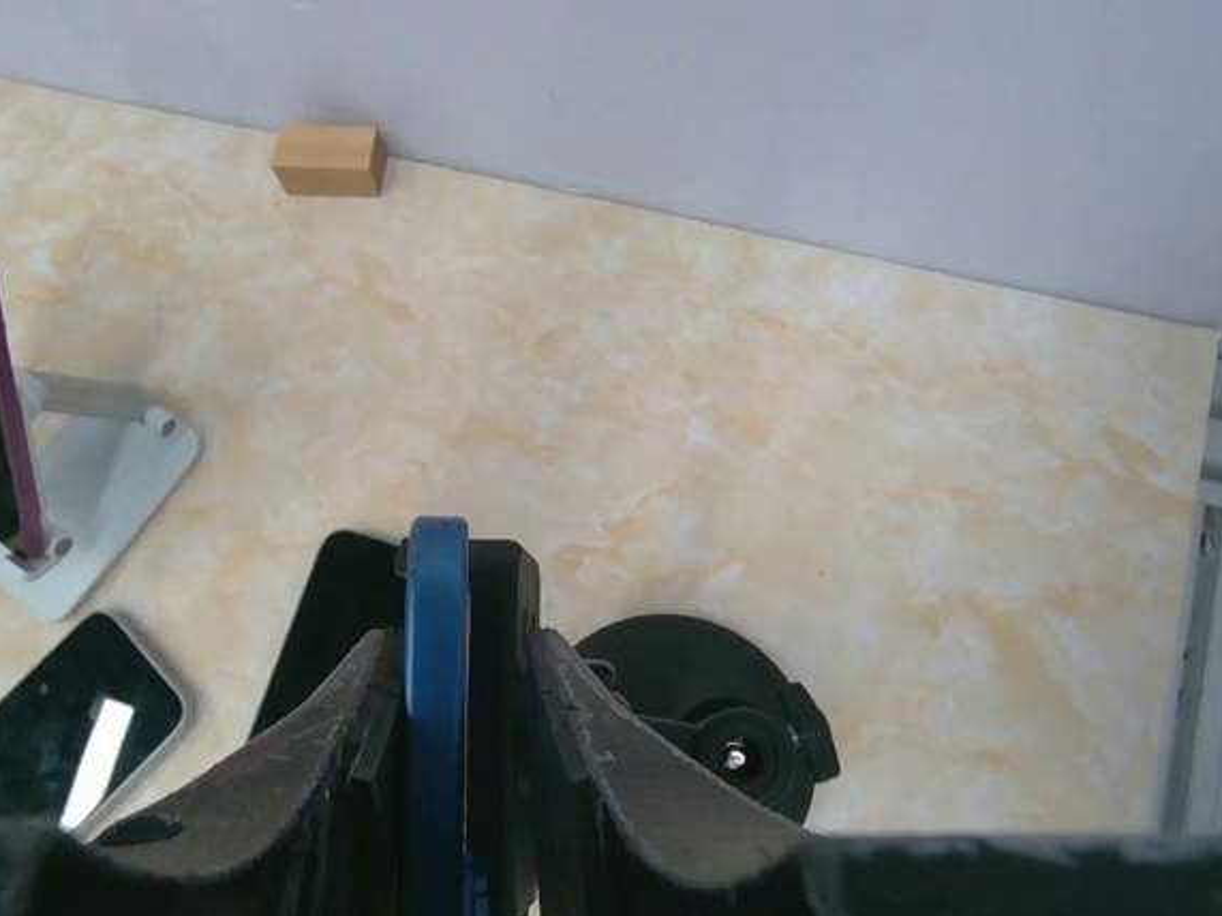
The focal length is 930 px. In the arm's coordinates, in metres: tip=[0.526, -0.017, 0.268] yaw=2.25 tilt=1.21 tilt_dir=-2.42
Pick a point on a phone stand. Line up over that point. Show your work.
Phone stand: at (114, 461)
Going straight down, the gripper lands at: (466, 647)
Error right in the picture ≈ -0.198 m
Error up in the picture ≈ 0.142 m
Picture right, in the arm's axes = (cos(yaw), sin(yaw)) = (cos(2.25), sin(2.25)) = (-0.628, 0.778)
Picture up, in the arm's axes = (-sin(yaw), cos(yaw)) = (-0.778, -0.628)
Move = error right × picture right + error up × picture up = -0.198 × (-0.628, 0.778) + 0.142 × (-0.778, -0.628) = (0.014, -0.243) m
New position = tip + move = (0.526, -0.017) + (0.014, -0.243) = (0.540, -0.260) m
Distance to move = √(0.014² + (-0.243)²) = 0.243 m
Lined up already (within 0.02 m)? 0.243 ≥ 0.02, so no
